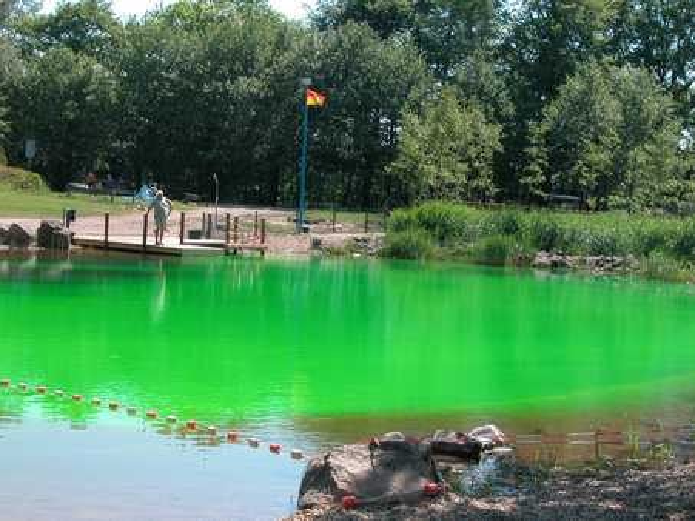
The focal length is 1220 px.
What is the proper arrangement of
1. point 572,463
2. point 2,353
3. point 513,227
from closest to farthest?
point 572,463, point 2,353, point 513,227

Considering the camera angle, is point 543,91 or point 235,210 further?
point 543,91

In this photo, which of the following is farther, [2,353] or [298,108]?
[298,108]

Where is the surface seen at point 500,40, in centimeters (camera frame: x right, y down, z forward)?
(863, -1243, 6895)

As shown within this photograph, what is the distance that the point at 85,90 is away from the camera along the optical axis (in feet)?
211

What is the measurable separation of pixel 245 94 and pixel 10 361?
45413 mm

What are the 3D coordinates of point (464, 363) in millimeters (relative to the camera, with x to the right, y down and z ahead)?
(1908, 1670, 19845)

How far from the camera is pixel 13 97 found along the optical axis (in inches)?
2583

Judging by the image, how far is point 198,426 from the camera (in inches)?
532

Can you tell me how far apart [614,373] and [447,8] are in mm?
50840

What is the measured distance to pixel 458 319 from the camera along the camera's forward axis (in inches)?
1032

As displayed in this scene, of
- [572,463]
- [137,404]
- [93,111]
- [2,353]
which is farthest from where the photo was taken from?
[93,111]

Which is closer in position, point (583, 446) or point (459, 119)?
point (583, 446)

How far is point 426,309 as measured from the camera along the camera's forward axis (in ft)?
92.0

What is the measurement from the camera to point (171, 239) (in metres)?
43.9

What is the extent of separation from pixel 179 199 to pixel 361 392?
49.2 metres

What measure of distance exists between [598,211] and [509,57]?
56.1ft

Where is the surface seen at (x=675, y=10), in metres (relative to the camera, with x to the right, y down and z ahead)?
(18.66, -14.24, 69.34)

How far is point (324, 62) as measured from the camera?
62.1m

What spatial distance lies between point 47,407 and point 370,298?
16.2m

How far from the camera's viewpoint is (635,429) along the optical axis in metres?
14.1

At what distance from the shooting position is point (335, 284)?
110 ft

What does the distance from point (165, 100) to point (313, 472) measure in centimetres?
5688
